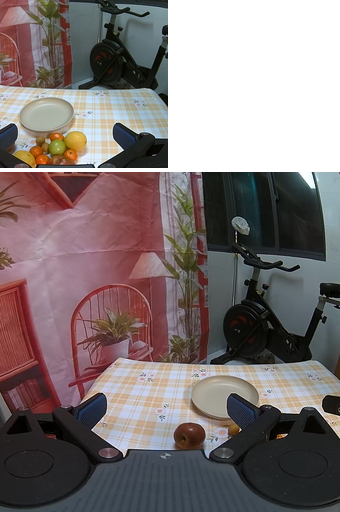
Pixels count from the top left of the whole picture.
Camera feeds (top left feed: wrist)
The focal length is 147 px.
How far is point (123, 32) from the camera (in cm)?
152.3
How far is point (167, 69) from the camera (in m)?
1.202
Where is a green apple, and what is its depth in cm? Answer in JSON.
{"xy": [57, 147], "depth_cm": 36.6}
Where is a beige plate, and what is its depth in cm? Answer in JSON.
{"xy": [47, 115], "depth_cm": 54.2}
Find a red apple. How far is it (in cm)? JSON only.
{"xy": [61, 160], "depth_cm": 30.7}
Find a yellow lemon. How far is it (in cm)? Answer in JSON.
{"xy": [75, 141], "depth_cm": 37.0}
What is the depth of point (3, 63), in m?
0.861
